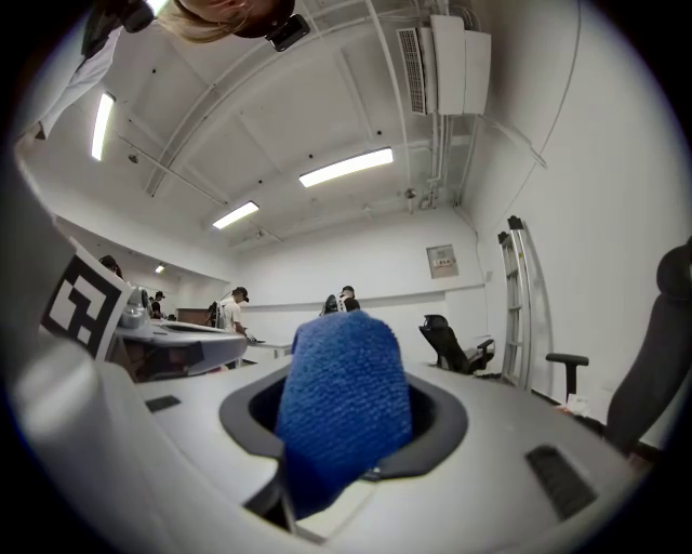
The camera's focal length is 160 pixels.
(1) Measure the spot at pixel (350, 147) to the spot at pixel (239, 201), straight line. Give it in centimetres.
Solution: 244.5 cm
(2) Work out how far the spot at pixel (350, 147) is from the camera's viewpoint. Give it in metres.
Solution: 2.111 m
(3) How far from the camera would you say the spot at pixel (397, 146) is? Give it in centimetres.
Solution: 196.8 cm
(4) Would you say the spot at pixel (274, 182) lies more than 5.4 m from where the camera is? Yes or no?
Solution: no
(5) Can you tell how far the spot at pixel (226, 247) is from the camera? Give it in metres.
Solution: 4.099 m
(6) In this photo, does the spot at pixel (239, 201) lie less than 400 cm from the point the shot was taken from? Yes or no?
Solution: yes
